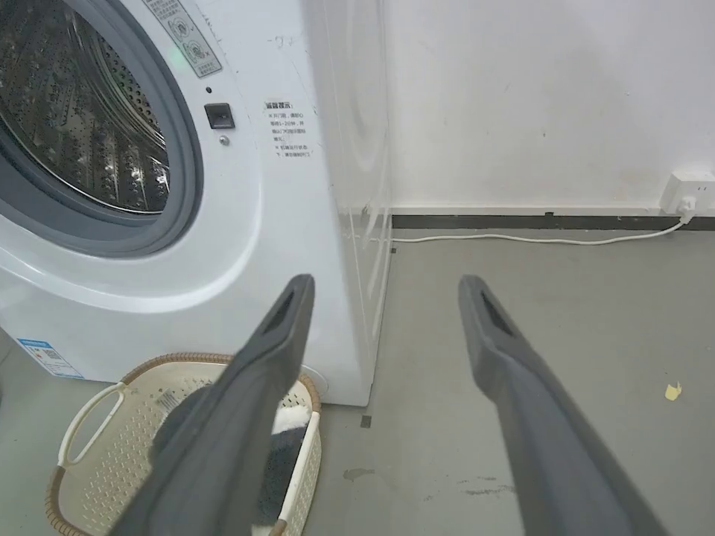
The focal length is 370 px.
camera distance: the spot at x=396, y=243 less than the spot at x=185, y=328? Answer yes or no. No
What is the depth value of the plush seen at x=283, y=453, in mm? 464 mm
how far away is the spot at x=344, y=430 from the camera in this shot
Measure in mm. 582 mm
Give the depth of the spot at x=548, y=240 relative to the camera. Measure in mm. 869 mm
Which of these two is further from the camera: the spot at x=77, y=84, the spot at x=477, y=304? The spot at x=77, y=84
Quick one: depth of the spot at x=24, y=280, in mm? 504 mm
